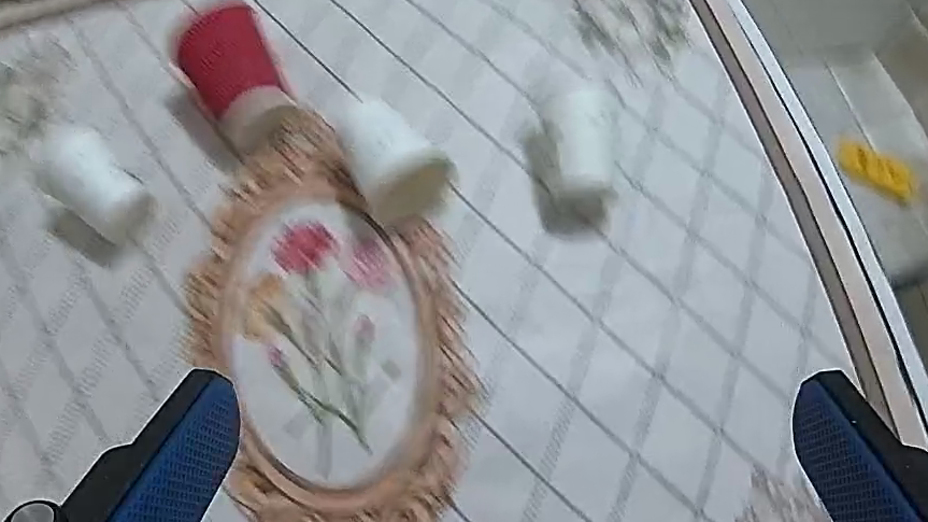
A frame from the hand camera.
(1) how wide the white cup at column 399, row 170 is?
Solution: 62 mm
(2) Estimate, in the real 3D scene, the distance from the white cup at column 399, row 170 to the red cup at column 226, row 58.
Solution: 182 mm
